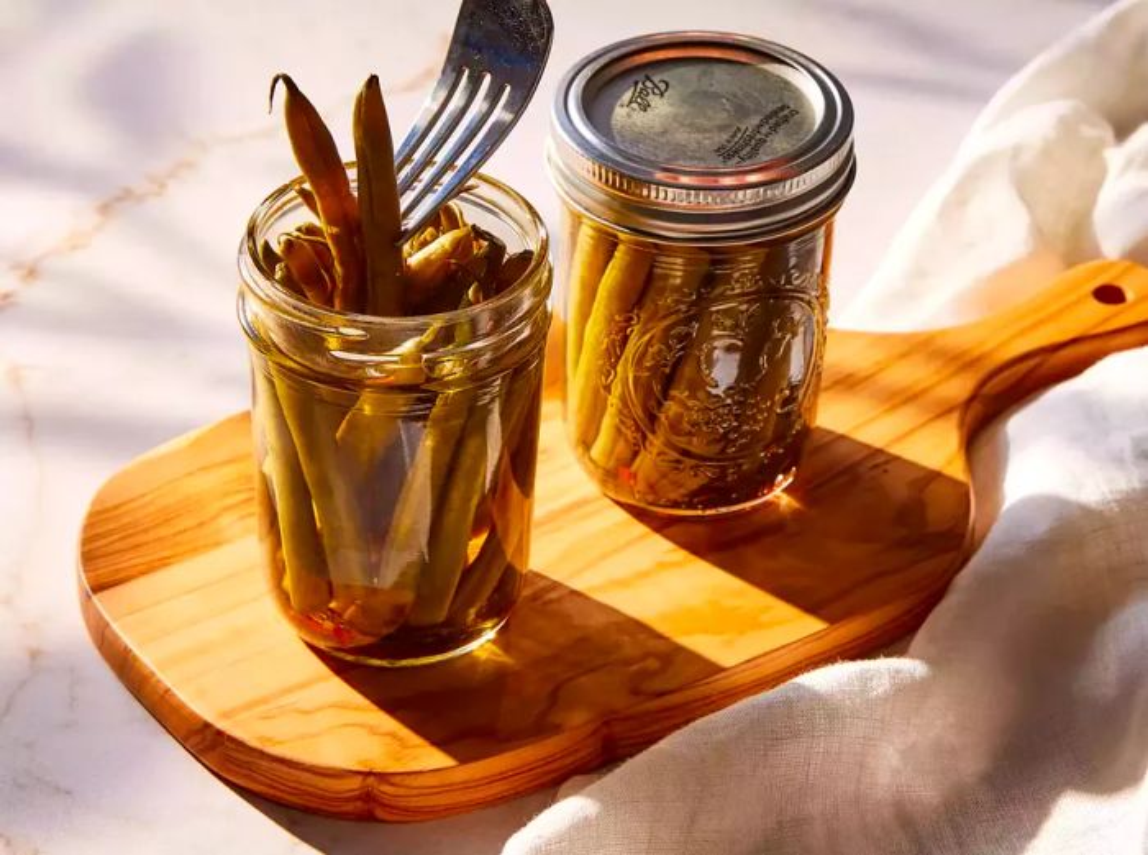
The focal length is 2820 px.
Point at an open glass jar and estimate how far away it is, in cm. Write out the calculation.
Pixel: (396, 448)
Edges: (351, 168), (386, 660)
Size in the image = √((386 − 351)² + (660 − 168)²) = 493 px
Real size ≈ 11.5 cm
Depth = focal length × real size ÷ size in the image = 2820 × 11.5 ÷ 493 = 65.8 cm
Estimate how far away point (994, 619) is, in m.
0.702
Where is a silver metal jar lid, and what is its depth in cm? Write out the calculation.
Pixel: (701, 137)
Edges: (553, 130), (851, 140)
Size in the image = √((851 − 553)² + (140 − 130)²) = 298 px
Real size ≈ 7.3 cm
Depth = focal length × real size ÷ size in the image = 2820 × 7.3 ÷ 298 = 69.1 cm
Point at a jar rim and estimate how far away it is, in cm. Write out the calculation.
Pixel: (376, 322)
Edges: (241, 273), (546, 256)
Size in the image = √((546 − 241)² + (273 − 256)²) = 305 px
Real size ≈ 6.9 cm
Depth = focal length × real size ÷ size in the image = 2820 × 6.9 ÷ 305 = 63.8 cm
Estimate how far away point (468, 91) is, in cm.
66.8
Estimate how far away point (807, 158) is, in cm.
67.4
